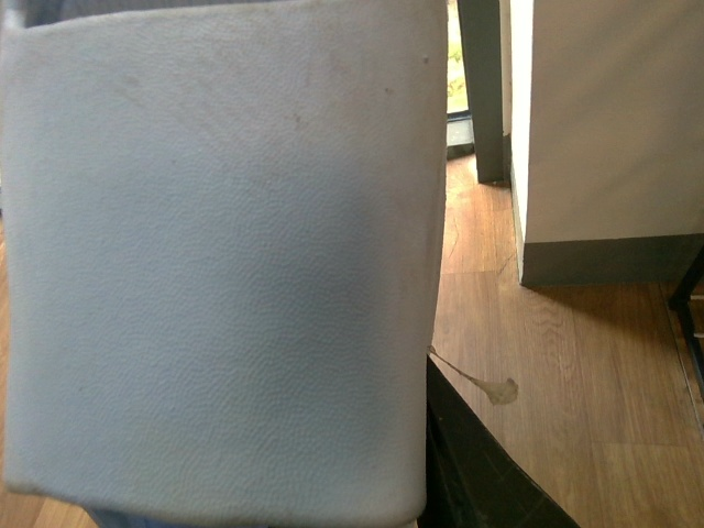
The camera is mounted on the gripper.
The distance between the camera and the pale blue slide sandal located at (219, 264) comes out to 2.4 in.
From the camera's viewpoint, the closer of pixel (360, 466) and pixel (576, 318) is pixel (360, 466).
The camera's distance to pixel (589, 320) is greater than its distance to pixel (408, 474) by 22.9 in.
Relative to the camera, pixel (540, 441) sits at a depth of 22.5 in.
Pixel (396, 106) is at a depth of 2.5 in.
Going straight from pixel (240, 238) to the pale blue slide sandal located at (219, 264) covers 0.2 in.
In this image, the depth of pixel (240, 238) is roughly 2.4 in.
